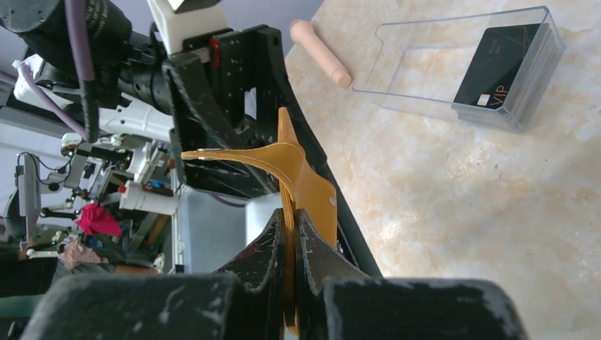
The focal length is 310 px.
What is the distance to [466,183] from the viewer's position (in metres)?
0.33

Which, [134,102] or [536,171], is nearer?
[536,171]

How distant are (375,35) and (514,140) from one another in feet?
0.95

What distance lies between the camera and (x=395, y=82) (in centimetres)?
44.0

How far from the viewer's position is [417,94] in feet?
1.33

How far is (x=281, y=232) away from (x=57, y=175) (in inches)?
35.73

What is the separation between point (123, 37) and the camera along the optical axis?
22.8 centimetres

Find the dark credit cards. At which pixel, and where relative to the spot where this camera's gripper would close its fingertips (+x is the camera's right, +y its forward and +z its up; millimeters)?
(497, 66), offset (193, 142, 122)

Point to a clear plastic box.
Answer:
(418, 77)

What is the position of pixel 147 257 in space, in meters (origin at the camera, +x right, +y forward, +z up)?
(-1.835, 3.633, -1.019)

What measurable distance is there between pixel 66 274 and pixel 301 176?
3.65 metres

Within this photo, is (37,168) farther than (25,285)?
No

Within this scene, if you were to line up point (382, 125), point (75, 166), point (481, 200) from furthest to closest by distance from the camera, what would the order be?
1. point (75, 166)
2. point (382, 125)
3. point (481, 200)

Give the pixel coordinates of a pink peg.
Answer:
(319, 51)

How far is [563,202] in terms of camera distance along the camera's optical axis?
0.26 m

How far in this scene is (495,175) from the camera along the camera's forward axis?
307 millimetres

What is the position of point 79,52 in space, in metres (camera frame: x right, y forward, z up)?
(-0.140, 0.191, 0.076)

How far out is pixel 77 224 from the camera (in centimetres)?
256.5

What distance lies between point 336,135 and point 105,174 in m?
2.94

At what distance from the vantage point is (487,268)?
0.955ft
